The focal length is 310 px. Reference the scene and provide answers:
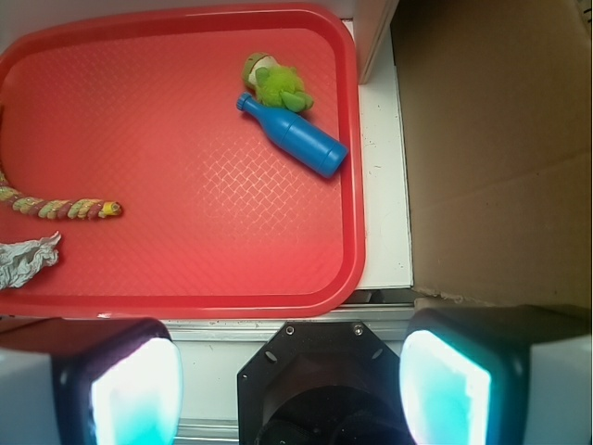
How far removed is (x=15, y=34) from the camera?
30.2cm

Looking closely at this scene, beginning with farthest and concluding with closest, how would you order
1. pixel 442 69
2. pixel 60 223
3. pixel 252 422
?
pixel 60 223, pixel 252 422, pixel 442 69

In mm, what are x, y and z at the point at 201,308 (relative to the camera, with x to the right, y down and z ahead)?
(-71, 72, 270)

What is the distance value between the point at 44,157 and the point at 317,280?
0.989 ft

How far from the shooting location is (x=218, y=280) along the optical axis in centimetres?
28.0

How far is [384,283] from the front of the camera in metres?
0.279

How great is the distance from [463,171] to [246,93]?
0.191 meters

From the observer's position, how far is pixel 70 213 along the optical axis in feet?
0.896

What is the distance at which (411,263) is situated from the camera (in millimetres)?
279

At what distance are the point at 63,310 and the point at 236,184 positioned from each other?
0.658 ft

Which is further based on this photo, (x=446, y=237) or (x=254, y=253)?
(x=254, y=253)

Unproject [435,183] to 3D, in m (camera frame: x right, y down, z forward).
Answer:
(0.119, -0.034, 0.233)

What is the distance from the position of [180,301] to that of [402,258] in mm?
208

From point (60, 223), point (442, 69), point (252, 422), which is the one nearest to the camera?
point (442, 69)

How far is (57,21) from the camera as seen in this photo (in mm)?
298

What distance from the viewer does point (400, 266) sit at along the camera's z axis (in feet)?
0.918

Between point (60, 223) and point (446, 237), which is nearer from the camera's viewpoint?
point (446, 237)

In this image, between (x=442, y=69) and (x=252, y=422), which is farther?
(x=252, y=422)

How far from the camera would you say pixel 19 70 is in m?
0.307

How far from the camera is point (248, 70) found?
0.275 m

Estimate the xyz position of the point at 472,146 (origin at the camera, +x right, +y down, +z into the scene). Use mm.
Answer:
(118, -50, 184)

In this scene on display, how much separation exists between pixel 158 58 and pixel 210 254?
205 millimetres

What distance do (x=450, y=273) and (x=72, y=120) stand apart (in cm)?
37.3
